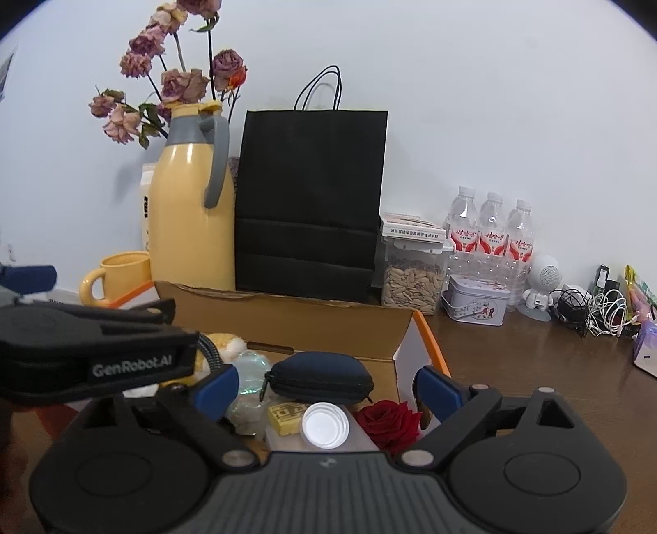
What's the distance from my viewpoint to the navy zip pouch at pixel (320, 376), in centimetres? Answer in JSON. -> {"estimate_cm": 18.8}
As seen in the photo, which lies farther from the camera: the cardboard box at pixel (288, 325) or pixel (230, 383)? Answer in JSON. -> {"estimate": "cardboard box at pixel (288, 325)"}
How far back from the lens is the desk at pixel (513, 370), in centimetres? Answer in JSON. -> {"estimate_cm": 34.5}
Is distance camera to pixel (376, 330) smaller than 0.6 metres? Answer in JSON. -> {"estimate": true}
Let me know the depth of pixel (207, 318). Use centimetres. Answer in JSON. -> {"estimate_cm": 35.3}
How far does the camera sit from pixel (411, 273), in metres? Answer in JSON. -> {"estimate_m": 0.477}
